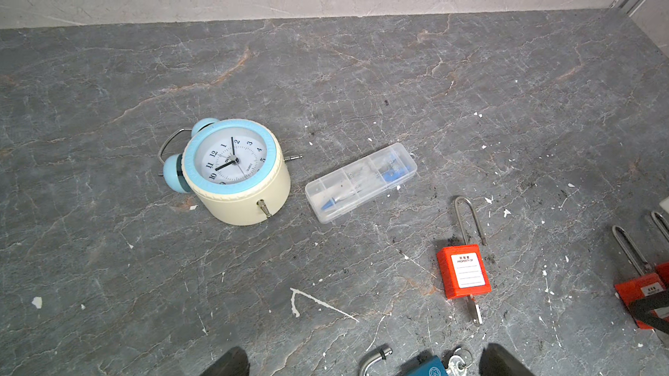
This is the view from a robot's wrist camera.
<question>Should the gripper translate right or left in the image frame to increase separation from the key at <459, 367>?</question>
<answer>left</answer>
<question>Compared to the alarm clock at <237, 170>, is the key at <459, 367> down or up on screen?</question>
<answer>down</answer>
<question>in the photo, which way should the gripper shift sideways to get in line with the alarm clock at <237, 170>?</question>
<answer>left</answer>
